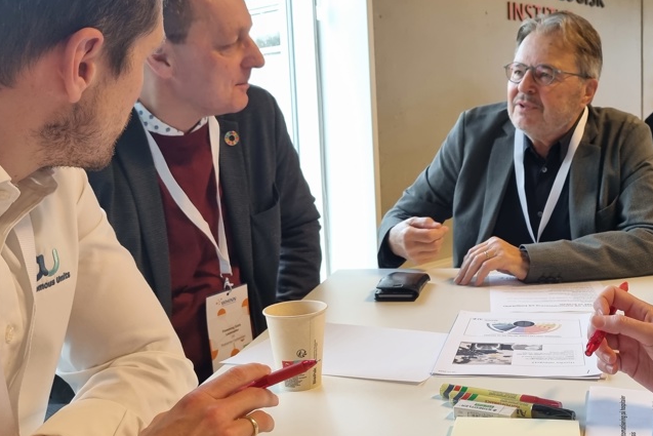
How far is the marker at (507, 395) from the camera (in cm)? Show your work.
Edges: (439, 390), (559, 401)
Physical size across the line of sight ≈ 13.5 cm
Apparent size = sqrt((559 - 439)^2 + (401 - 390)^2) = 121 px
Focal length ≈ 740 px
Distance from the camera = focal length * physical size / apparent size = 740 * 13.5 / 121 = 82.6 cm
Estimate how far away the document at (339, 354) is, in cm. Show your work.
Edges: (250, 343), (437, 360)
Physical size across the line of sight ≈ 26.7 cm
Apparent size = sqrt((437 - 250)^2 + (360 - 343)^2) = 188 px
Distance from the camera = focal length * physical size / apparent size = 740 * 26.7 / 188 = 105.1 cm
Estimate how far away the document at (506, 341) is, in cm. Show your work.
Edges: (433, 367), (601, 372)
Physical size across the line of sight ≈ 24.0 cm
Apparent size = sqrt((601 - 433)^2 + (372 - 367)^2) = 168 px
Distance from the camera = focal length * physical size / apparent size = 740 * 24.0 / 168 = 105.7 cm
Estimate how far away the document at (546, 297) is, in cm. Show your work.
Edges: (489, 294), (597, 294)
Physical size across the line of sight ≈ 19.9 cm
Apparent size = 597 - 489 = 108 px
Distance from the camera = focal length * physical size / apparent size = 740 * 19.9 / 108 = 136.4 cm
